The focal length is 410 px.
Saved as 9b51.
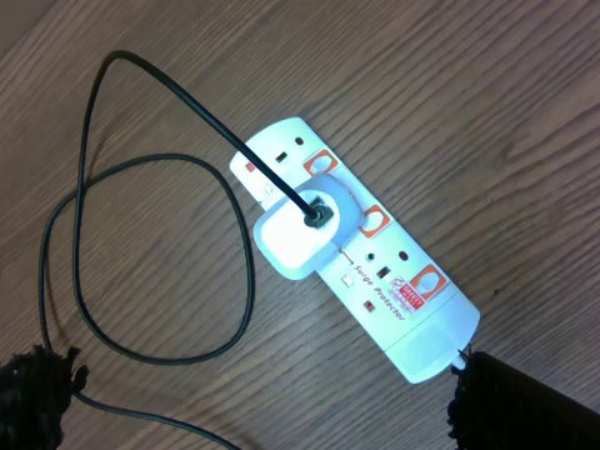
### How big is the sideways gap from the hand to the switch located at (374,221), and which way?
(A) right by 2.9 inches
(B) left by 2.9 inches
A

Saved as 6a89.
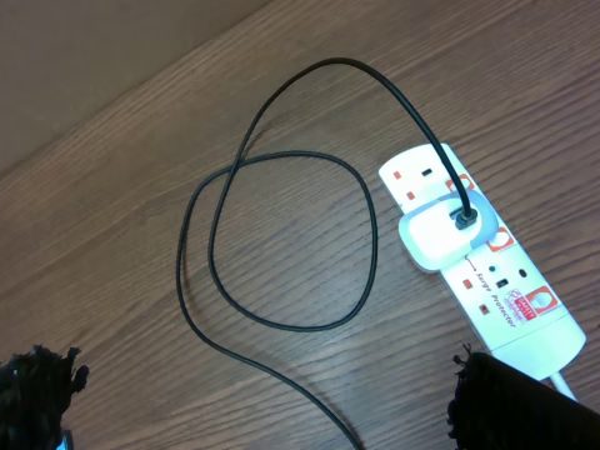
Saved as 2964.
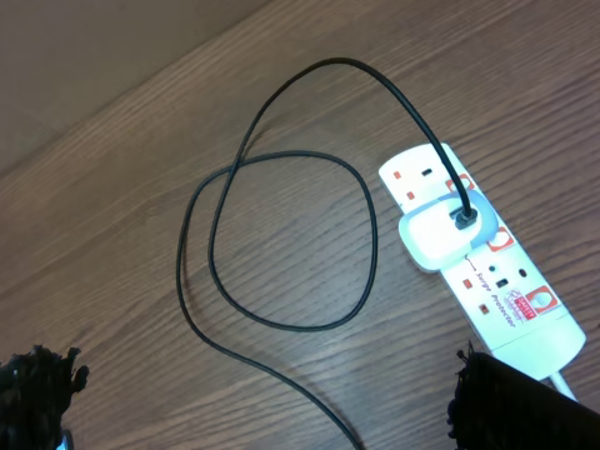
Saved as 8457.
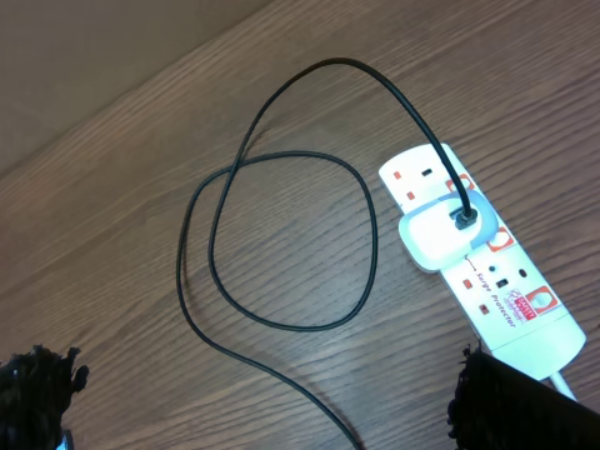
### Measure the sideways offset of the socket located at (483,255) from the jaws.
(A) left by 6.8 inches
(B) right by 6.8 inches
B

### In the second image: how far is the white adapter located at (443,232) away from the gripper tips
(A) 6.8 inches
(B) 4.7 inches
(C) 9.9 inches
C

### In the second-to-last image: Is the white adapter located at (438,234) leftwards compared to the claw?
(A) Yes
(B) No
B

